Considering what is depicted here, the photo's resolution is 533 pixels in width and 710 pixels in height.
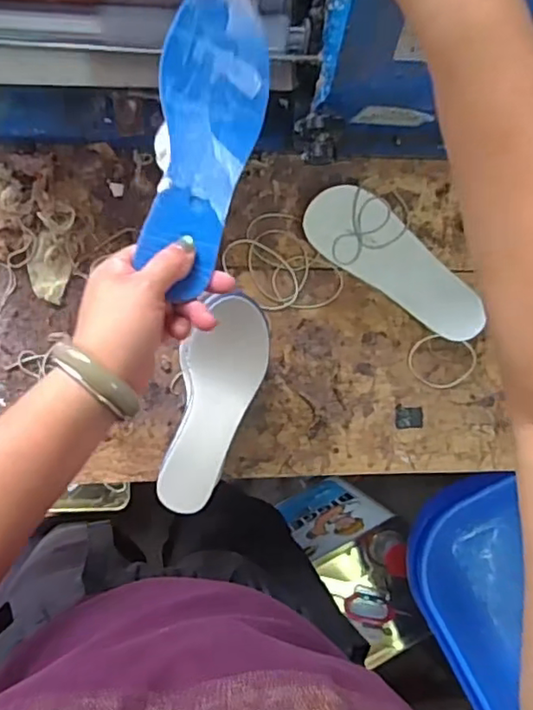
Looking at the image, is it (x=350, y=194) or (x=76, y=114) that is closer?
(x=76, y=114)

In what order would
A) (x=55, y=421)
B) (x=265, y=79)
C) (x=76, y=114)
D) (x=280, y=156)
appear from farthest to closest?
(x=280, y=156), (x=76, y=114), (x=265, y=79), (x=55, y=421)

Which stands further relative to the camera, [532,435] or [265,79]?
[265,79]

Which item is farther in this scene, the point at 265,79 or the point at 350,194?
the point at 350,194

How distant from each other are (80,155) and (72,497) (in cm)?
57.3

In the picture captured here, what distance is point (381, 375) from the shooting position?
69.1 centimetres

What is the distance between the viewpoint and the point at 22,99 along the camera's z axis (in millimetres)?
550

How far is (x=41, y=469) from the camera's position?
1.153ft

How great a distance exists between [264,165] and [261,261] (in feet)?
0.328

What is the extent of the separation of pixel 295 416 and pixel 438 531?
1.239ft

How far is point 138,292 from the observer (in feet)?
1.239

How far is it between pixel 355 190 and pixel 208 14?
0.868 feet

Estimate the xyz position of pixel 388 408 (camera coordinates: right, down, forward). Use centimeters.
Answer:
(13.7, 6.2, 69.6)

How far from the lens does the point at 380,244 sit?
26.98 inches

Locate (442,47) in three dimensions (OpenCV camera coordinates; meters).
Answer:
(0.080, -0.141, 0.296)

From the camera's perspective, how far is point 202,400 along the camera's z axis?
0.571 metres

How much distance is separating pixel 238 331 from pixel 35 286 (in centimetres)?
22.5

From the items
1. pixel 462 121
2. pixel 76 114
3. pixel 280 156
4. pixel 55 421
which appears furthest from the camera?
pixel 280 156

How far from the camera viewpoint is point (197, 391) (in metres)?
0.570

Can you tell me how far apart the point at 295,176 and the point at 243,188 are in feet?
0.190

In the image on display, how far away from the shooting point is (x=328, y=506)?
1.223 meters

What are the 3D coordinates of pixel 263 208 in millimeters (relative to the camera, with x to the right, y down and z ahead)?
(-5, -156, 662)

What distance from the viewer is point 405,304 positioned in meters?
0.696
